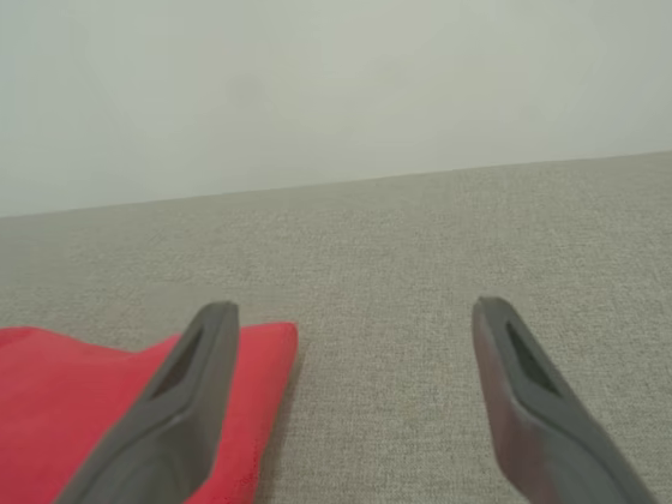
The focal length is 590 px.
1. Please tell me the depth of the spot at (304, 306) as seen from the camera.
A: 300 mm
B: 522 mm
A
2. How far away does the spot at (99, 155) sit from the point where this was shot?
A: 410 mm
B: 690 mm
B
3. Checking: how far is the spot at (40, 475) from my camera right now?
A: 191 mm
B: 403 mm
A
